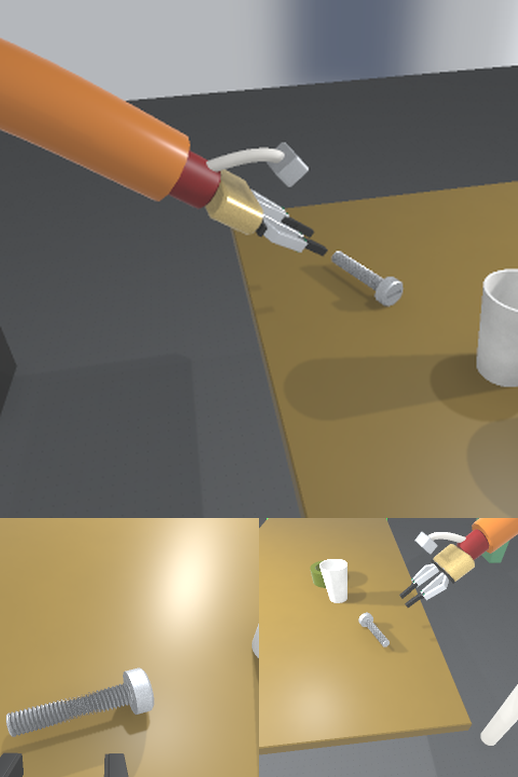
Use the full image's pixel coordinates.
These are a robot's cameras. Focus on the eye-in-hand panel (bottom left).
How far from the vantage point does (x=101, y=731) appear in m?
0.214

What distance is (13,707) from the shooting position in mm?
228

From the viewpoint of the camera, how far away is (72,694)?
239 millimetres

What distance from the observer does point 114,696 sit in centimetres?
20.9

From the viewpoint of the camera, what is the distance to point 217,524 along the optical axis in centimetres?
49.5

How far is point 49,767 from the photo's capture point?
0.191 metres
